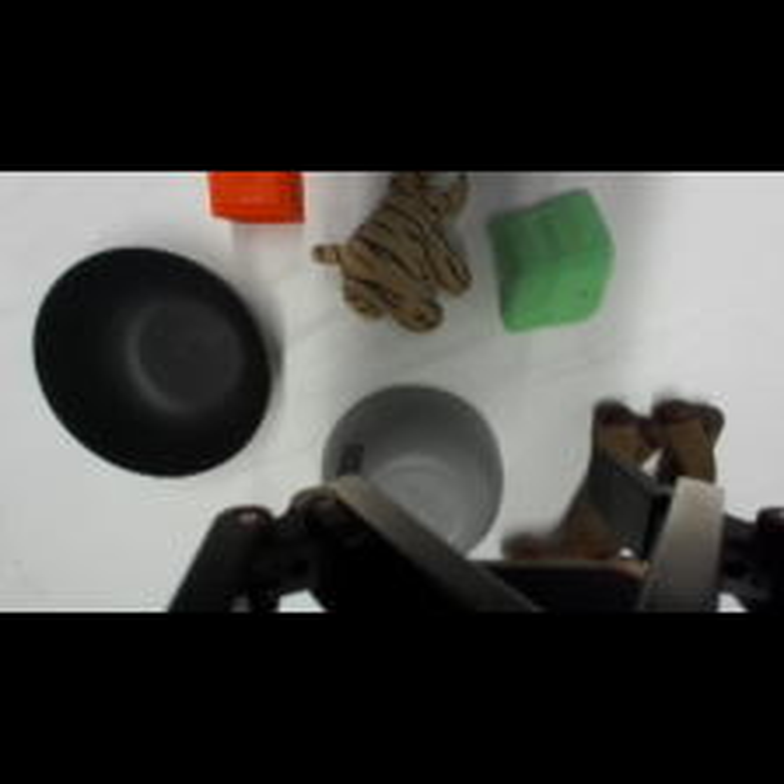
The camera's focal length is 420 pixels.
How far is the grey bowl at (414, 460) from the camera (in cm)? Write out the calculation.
Physical span ≈ 15.6 cm
Edge pixels: (344, 415), (500, 495)
Apparent span = √((500 - 344)² + (495 - 415)²) = 175 px
Depth = focal length × physical span / apparent span = 420 × 15.6 / 175 = 37.4 cm
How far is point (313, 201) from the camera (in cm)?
34.8
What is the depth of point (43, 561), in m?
0.433
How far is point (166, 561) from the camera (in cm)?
43.4
